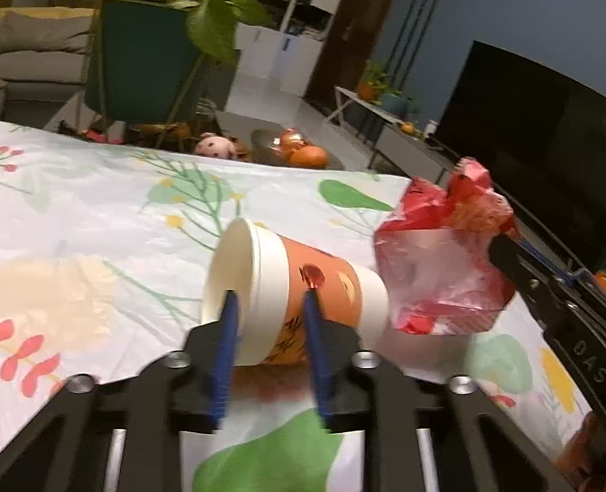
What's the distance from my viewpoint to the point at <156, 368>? Roughly 7.2 cm from the viewpoint.
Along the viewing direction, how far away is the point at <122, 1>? Roughly 23.0 cm.
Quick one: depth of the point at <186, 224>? Around 21.9 cm.
